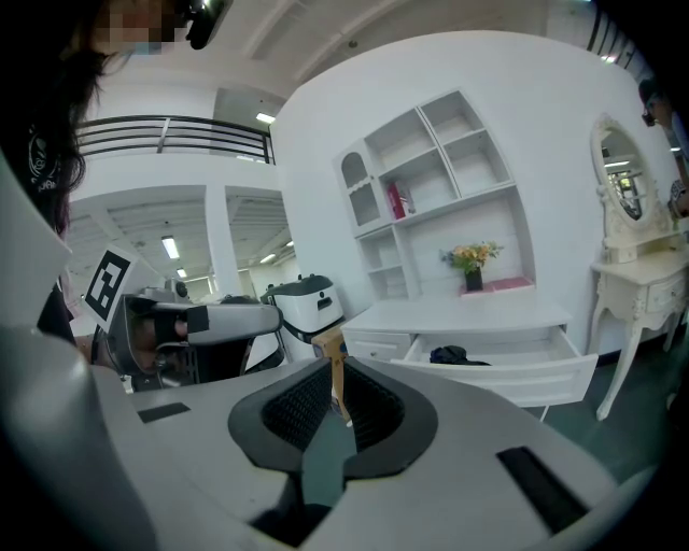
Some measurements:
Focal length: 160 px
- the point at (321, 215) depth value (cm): 162.4
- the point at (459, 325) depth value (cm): 52.8
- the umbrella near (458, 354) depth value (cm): 44.3
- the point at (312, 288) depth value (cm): 125.9
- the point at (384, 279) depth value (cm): 129.1
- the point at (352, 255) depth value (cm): 147.7
